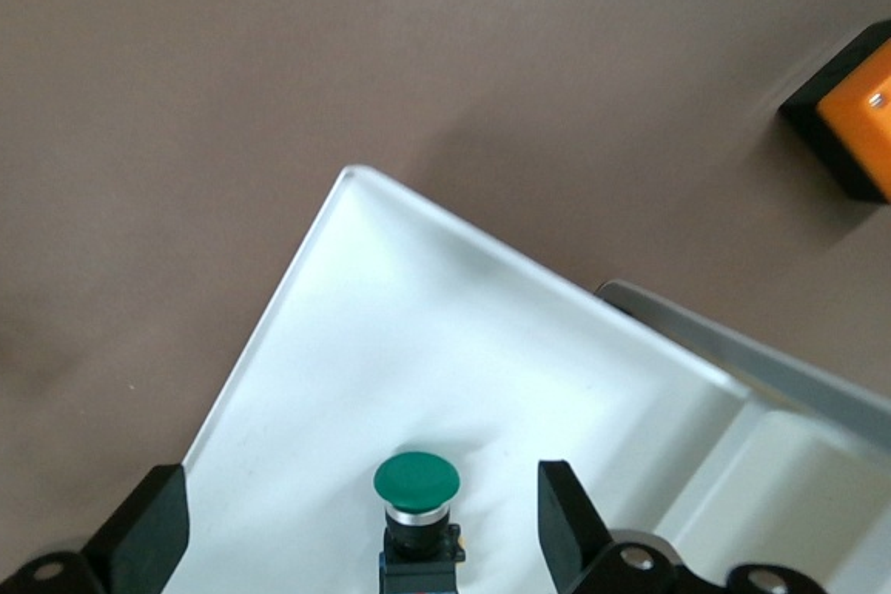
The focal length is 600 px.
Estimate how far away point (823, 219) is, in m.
0.353
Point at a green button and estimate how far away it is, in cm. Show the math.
Position in the image: (416, 480)
Endpoints: (373, 482), (458, 482)
Apparent size = 458 - 373 = 85 px
Physical size ≈ 3.9 cm
Distance = focal length · physical size / apparent size = 600 · 3.9 / 85 = 27.5 cm
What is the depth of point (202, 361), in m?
0.360
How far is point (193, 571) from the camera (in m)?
0.297
